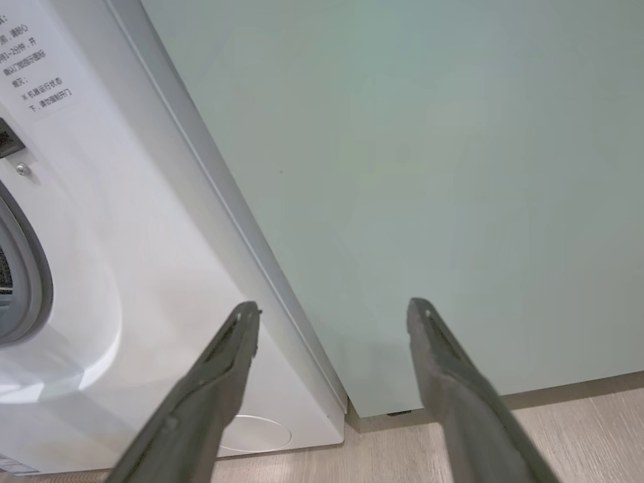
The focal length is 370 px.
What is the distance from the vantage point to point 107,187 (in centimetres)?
23.8

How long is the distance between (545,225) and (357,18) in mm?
189

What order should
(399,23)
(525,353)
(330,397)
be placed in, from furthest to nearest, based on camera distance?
1. (330,397)
2. (525,353)
3. (399,23)

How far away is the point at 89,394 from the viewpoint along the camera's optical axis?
405 mm

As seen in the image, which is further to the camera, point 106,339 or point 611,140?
point 106,339

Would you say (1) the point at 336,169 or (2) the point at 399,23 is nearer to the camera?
(2) the point at 399,23

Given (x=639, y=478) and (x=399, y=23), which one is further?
(x=639, y=478)

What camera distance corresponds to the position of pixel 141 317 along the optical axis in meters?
0.318

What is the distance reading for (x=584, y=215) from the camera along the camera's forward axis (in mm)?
254

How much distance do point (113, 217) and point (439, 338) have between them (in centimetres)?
24.1

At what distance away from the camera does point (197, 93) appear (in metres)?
0.208

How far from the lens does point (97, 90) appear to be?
0.202 m

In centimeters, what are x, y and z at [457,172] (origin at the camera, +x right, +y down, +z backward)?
(8.7, -4.4, -23.5)

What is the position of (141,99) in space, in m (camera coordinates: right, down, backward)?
(-0.105, -0.082, -0.216)

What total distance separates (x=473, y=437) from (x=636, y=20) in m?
0.233

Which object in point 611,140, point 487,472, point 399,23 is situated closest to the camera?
point 487,472

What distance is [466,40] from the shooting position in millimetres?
190

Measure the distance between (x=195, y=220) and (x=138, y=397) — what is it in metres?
0.269

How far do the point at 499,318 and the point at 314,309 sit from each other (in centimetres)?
16.5

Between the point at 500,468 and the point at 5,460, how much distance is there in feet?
2.634

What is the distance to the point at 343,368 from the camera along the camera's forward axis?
0.367m

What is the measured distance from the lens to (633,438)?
1.290ft

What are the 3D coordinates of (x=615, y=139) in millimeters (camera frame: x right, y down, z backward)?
(181, -63, -220)
